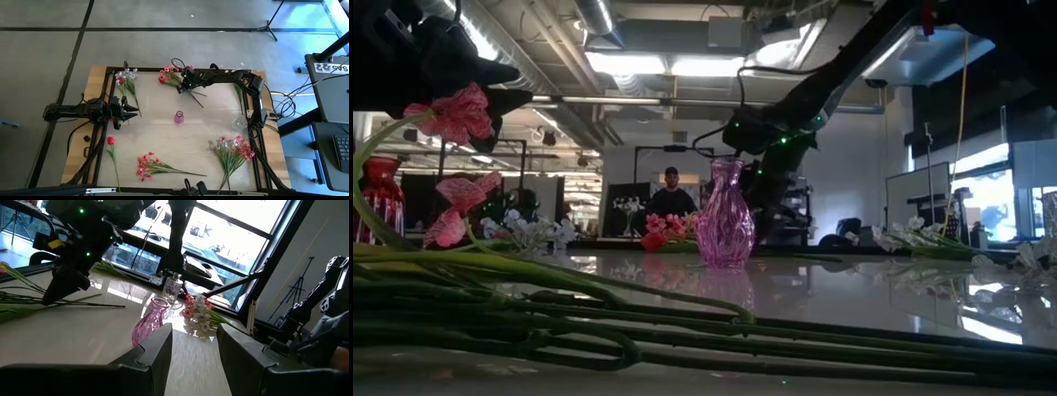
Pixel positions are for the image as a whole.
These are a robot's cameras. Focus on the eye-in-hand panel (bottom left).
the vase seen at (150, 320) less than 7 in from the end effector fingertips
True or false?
false
